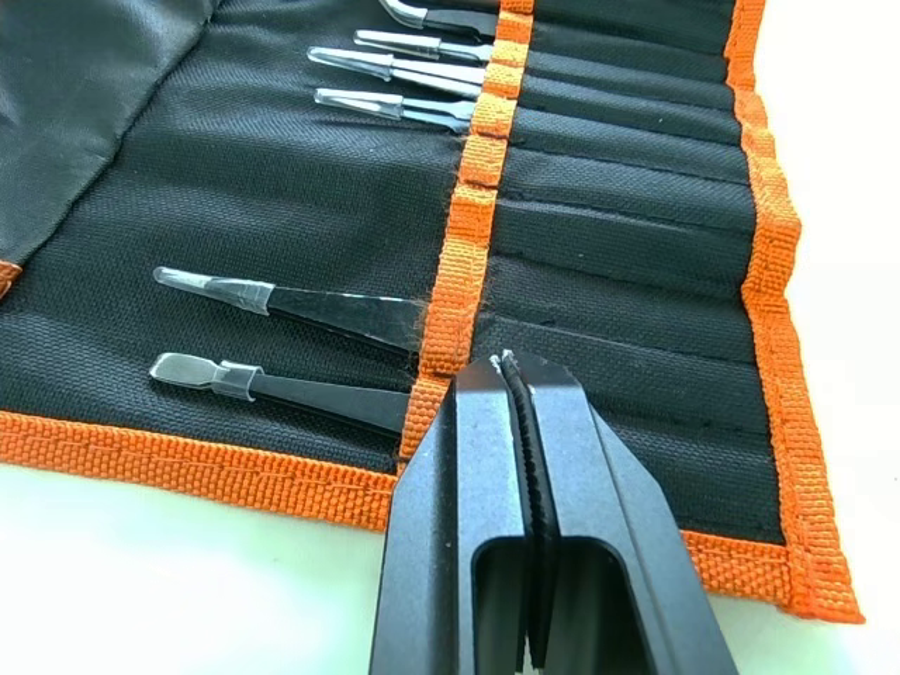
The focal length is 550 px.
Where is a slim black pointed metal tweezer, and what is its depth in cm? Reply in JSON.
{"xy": [386, 322], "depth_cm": 11.0}
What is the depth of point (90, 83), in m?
0.14
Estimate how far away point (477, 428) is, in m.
0.07
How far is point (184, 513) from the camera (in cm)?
9.5
